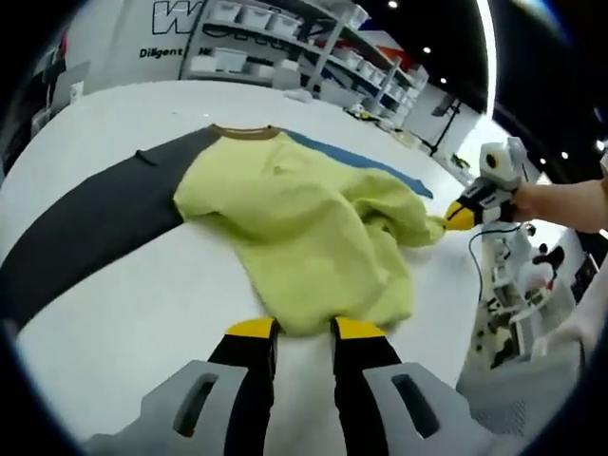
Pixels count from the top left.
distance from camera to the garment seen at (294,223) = 14.8 cm.
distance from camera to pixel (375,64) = 269.4 cm.
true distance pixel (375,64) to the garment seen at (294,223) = 417.4 cm.
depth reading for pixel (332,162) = 33.2 cm.
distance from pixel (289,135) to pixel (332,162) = 10.1 cm.
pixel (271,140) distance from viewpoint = 31.2 cm.
